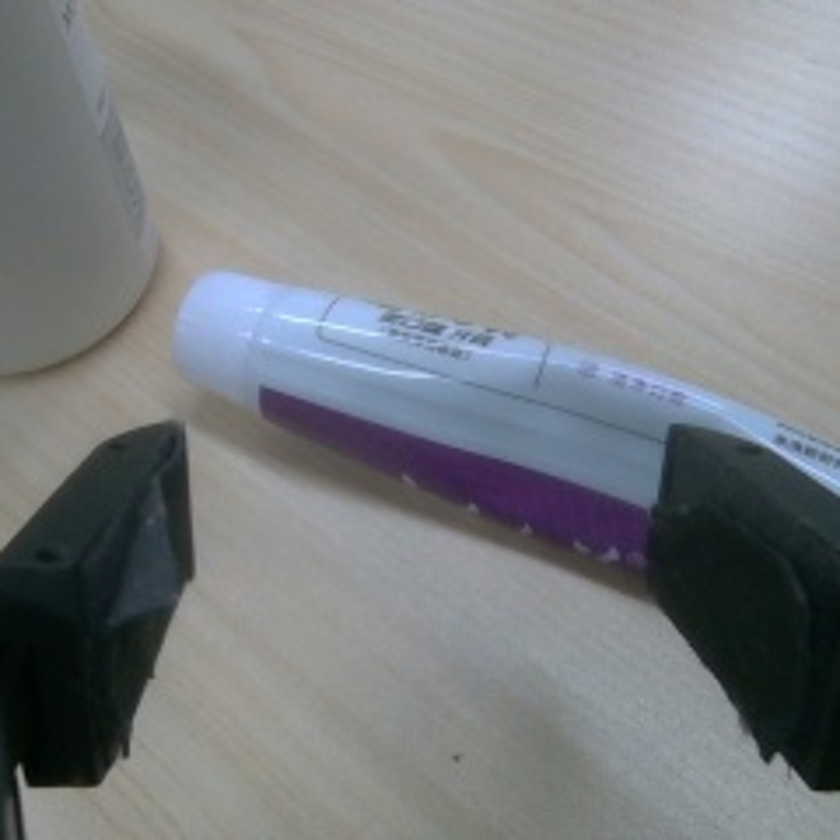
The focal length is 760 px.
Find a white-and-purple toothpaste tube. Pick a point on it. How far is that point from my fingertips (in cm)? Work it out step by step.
Where the fingertips would meet: pixel (412, 463), depth ≈ 11.2 cm
White-and-purple toothpaste tube: pixel (593, 435), depth ≈ 14.1 cm
Forward = object depth − fingertip depth = 14.1 − 11.2 = 2.9 cm
Right of the fingertips ≈ 3.6 cm
Down from the fingertips ≈ -0.3 cm
Straight-line distance = √(forward² + right² + down²) = √(2.9² + 3.6² + (-0.3)²) = 4.6 cm
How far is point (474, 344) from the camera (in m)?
0.147
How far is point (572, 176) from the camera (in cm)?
21.1
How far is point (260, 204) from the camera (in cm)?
21.2
